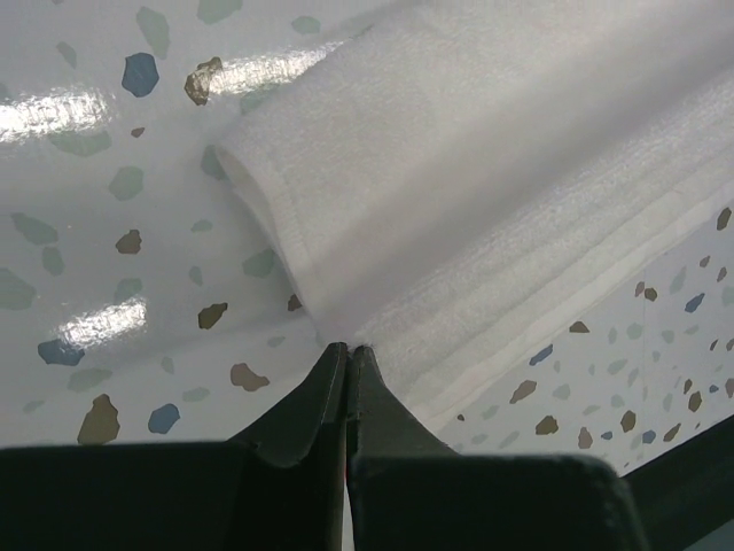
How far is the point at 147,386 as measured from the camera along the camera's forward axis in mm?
196

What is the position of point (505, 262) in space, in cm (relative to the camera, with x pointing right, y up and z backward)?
(5.8, 0.8, -19.9)

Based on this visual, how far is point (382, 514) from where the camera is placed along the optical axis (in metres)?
0.031

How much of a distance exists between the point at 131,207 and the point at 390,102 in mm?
114

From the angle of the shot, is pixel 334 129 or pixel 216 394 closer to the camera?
pixel 334 129

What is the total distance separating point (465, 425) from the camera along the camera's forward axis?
0.882 ft

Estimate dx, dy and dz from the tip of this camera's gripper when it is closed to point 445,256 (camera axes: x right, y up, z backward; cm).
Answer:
(3.9, 3.4, -4.4)

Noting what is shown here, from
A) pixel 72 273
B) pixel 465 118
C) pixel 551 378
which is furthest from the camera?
pixel 551 378

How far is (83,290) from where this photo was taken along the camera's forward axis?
17.7 cm

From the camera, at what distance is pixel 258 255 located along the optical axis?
7.81 inches

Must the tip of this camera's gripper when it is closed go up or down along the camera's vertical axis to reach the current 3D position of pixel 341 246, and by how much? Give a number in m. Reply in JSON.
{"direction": "up", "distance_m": 0.038}

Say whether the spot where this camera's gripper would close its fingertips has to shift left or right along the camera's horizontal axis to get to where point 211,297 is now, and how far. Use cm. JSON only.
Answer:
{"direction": "left", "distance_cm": 6.3}

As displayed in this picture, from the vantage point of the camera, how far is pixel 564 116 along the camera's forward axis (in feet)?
0.699

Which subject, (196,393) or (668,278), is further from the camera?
(668,278)

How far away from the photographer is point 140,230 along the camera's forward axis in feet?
0.587

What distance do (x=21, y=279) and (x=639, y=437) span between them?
0.394 m

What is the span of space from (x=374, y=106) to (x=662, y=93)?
0.152 meters

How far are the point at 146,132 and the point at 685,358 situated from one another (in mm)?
375

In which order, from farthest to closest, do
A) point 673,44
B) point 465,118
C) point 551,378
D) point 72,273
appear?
point 551,378, point 673,44, point 465,118, point 72,273

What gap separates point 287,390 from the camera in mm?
221

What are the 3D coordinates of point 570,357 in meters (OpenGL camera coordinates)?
(0.126, -0.050, -0.286)

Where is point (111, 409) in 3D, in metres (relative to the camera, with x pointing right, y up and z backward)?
(-0.115, -0.057, -0.193)

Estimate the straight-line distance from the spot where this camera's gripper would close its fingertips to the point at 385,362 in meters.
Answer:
0.039

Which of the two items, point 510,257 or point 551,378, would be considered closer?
point 510,257

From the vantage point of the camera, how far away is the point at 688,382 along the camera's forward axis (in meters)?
0.339

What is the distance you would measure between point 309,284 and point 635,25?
0.202 metres

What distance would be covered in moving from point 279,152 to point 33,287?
0.108m
